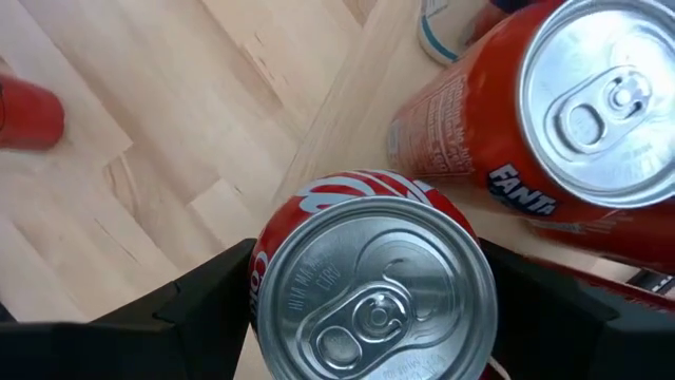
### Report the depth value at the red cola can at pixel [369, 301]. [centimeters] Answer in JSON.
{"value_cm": 7.8}

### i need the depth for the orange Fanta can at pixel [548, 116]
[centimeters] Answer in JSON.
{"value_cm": 8.2}

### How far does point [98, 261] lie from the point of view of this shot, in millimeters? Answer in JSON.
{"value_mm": 334}

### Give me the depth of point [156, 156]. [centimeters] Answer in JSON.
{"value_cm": 33.5}

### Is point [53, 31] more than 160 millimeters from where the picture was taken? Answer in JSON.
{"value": true}

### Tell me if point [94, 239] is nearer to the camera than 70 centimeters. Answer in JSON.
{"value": true}

